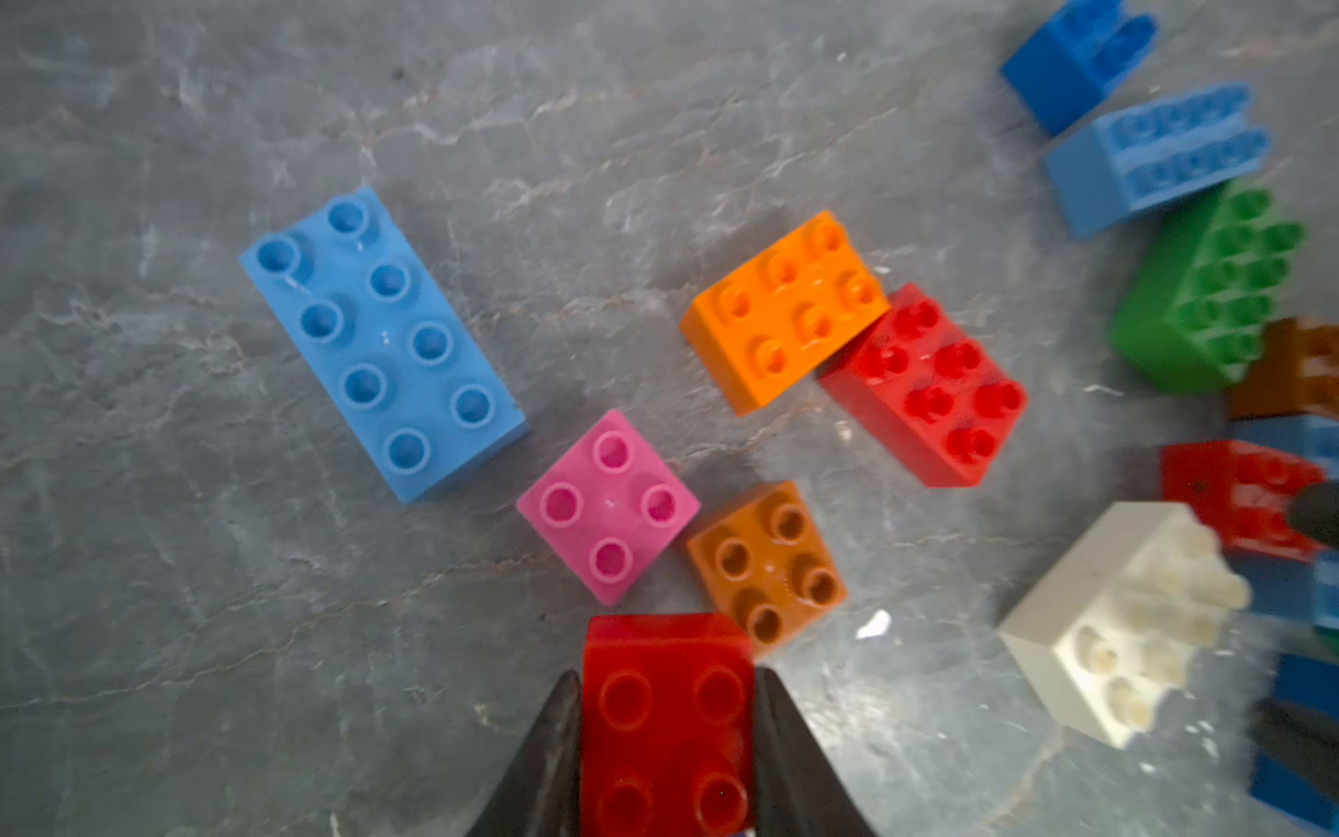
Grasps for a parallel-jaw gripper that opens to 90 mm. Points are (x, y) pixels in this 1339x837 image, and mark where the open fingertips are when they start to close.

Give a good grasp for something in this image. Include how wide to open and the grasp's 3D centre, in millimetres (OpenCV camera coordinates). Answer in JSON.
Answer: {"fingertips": [[808, 477], [897, 234]], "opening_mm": 80, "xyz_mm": [58, -21, 142]}

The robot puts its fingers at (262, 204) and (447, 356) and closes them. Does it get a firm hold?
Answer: No

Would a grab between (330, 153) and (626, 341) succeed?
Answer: No

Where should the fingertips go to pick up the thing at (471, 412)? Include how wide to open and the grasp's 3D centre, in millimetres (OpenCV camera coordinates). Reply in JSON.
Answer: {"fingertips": [[304, 422], [500, 298]], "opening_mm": 54, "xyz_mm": [-65, -16, 118]}

